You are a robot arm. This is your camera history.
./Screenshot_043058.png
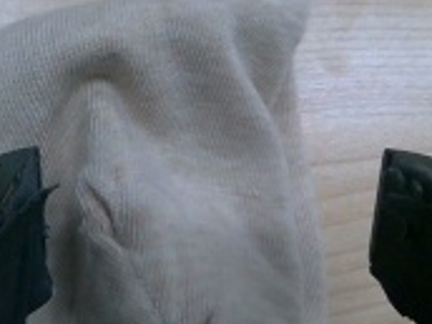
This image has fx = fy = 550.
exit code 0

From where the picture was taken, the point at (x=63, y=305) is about 11.1 centimetres away.
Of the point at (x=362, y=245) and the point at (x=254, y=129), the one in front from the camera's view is the point at (x=254, y=129).
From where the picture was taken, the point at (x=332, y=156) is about 14.8 centimetres away.
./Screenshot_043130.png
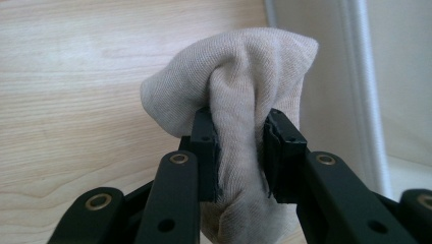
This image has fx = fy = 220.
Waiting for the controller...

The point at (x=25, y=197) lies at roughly 17.5 centimetres from the camera.
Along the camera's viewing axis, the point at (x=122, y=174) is 19.3 centimetres out.
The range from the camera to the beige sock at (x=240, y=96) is 9.1 centimetres.
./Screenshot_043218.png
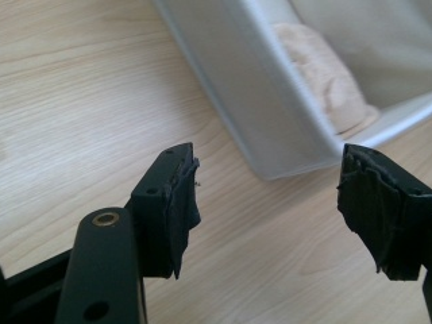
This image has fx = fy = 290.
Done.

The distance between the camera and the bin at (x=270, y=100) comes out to 14.2 centimetres.
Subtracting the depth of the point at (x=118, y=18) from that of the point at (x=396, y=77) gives -2.9 centimetres.
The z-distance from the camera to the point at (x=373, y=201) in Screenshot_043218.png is 8.2 centimetres.
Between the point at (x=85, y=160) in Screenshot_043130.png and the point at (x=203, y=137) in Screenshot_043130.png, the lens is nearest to the point at (x=203, y=137) in Screenshot_043130.png.
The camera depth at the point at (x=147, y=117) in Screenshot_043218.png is 20.4 centimetres.
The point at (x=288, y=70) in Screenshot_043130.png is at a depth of 9.6 centimetres.
